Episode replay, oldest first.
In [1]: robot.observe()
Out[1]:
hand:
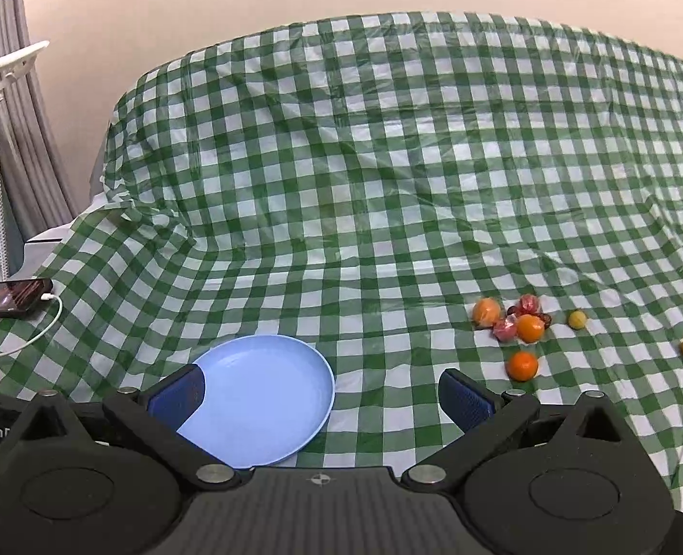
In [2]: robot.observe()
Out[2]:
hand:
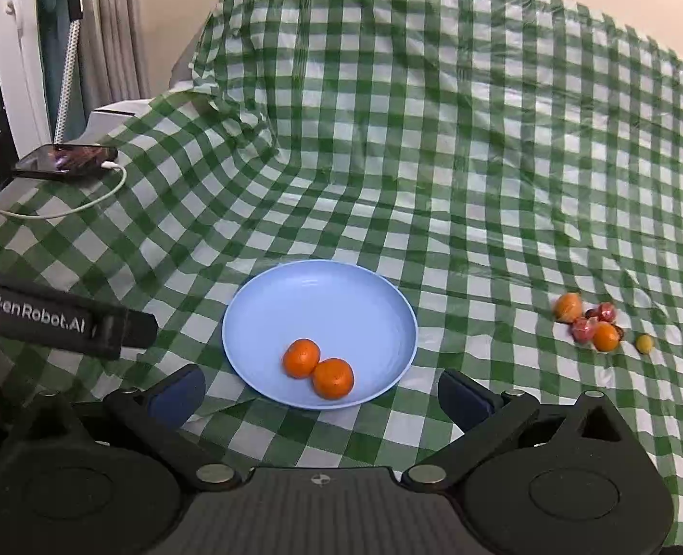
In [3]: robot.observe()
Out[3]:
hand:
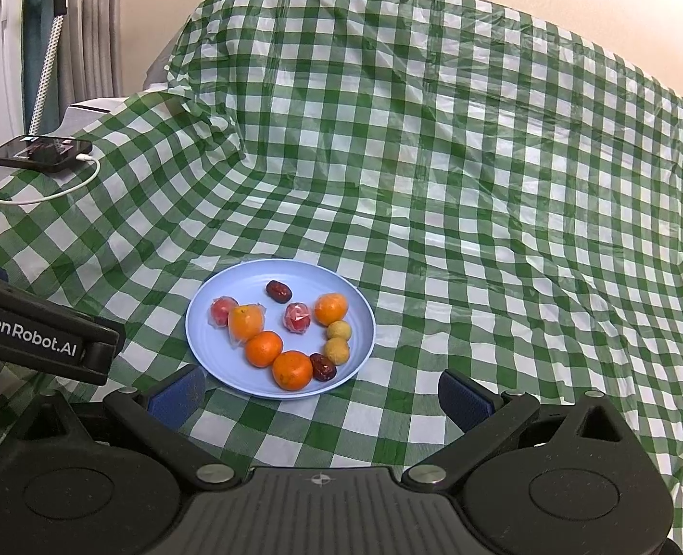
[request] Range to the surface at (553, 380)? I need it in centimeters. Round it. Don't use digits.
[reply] Thirty-eight centimetres
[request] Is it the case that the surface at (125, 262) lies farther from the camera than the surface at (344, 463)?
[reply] Yes
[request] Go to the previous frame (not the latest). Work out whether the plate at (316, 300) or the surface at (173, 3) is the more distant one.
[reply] The surface at (173, 3)
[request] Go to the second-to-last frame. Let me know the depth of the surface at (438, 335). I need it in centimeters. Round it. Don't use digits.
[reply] Thirty-nine centimetres
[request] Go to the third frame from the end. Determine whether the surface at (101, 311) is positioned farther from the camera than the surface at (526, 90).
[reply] No
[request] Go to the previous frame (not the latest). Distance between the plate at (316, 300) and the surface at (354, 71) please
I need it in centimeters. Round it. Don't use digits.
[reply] Forty-four centimetres
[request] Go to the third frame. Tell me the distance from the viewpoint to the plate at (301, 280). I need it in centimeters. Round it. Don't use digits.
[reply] Forty-five centimetres
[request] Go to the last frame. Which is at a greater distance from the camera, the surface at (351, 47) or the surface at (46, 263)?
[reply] The surface at (351, 47)
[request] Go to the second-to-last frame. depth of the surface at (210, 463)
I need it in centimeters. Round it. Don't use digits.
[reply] Six centimetres
